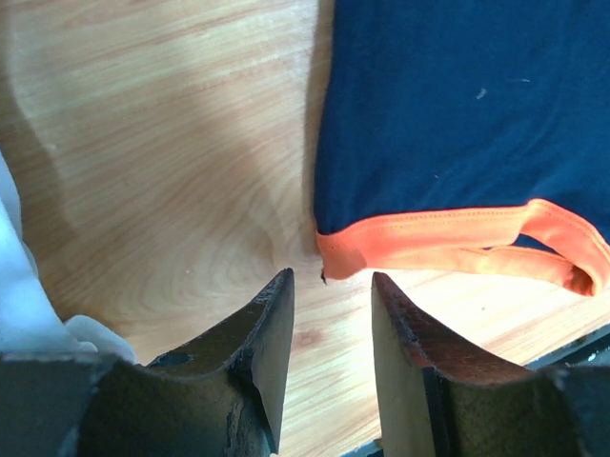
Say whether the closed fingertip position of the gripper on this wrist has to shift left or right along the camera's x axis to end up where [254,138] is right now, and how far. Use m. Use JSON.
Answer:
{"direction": "left", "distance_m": 0.025}

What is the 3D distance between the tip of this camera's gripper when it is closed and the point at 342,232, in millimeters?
18

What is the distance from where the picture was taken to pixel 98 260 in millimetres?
133

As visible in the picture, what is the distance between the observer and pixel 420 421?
64mm

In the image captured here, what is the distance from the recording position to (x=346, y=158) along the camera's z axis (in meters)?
0.132

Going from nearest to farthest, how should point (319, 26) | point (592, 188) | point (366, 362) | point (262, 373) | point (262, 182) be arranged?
point (262, 373) → point (319, 26) → point (262, 182) → point (592, 188) → point (366, 362)

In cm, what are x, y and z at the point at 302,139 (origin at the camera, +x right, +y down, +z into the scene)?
(-0.1, -2.8, 13.2)

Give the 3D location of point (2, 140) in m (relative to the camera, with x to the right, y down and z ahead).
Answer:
(-0.075, -0.022, 0.108)

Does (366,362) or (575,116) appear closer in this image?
(575,116)

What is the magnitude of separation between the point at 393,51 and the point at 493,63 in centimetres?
3.5

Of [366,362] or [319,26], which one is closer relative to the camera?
[319,26]

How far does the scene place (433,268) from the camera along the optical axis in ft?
0.585

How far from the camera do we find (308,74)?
4.79 inches

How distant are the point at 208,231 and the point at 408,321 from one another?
7.4 cm

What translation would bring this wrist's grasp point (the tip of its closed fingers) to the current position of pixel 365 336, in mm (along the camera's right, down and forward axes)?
(19, 33, 46)

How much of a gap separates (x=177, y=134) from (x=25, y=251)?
4.8 centimetres

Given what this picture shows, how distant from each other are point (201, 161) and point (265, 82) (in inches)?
1.18

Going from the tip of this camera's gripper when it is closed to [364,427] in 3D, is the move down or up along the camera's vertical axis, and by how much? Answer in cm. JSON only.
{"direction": "down", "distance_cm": 10.0}

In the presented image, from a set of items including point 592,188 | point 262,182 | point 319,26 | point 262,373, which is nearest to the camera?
point 262,373

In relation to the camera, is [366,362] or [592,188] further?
[366,362]

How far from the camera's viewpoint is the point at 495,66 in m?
0.126

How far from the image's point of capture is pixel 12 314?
10.1 cm

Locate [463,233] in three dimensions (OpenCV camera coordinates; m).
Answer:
(0.064, 0.002, 0.162)

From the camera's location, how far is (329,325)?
18.3cm

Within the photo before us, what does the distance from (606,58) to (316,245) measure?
121mm

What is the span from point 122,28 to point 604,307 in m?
0.305

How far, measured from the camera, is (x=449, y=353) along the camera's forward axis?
0.078m
